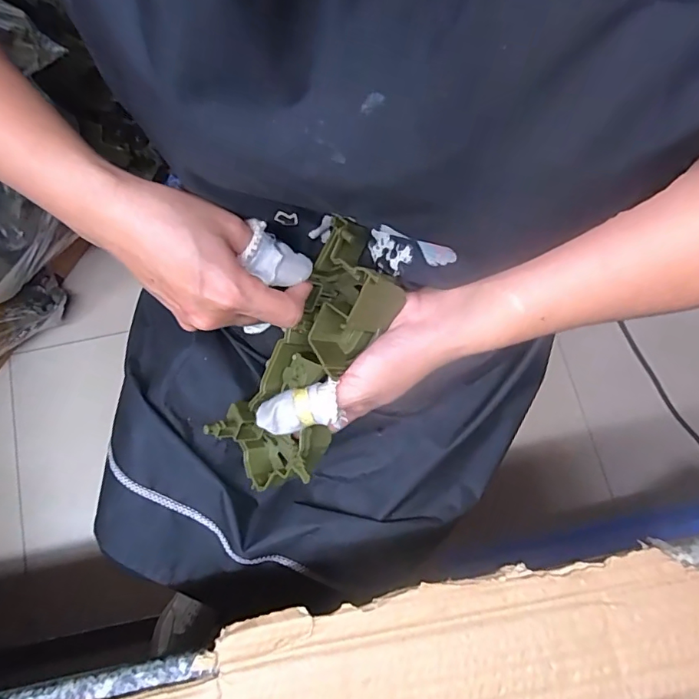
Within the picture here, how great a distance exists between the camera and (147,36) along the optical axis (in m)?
0.17

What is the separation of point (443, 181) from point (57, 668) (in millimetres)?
935

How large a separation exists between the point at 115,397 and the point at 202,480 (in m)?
0.78

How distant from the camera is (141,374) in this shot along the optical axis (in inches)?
17.02

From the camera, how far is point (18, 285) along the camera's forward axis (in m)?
0.80

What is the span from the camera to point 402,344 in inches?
10.99

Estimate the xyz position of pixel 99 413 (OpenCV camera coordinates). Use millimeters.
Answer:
(-579, 148, 1045)

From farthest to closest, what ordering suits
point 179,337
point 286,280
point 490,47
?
point 179,337, point 286,280, point 490,47

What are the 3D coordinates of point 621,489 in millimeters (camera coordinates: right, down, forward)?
(559, 295, 1050)

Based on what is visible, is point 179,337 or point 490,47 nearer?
point 490,47

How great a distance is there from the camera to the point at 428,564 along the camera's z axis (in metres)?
0.93

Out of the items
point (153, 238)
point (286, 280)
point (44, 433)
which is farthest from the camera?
point (44, 433)

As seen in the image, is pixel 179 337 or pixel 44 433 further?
pixel 44 433

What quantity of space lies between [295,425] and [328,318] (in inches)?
2.66

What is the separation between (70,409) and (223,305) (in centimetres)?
95.8

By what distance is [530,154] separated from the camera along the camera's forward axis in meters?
0.18

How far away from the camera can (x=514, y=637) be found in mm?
281

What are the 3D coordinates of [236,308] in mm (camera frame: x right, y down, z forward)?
(-60, -21, 248)

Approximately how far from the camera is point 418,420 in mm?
426

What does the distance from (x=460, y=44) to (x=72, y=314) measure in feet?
3.64

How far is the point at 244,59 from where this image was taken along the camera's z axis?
16.9 centimetres

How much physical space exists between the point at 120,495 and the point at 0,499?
78.5cm

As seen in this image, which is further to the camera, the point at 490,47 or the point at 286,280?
the point at 286,280
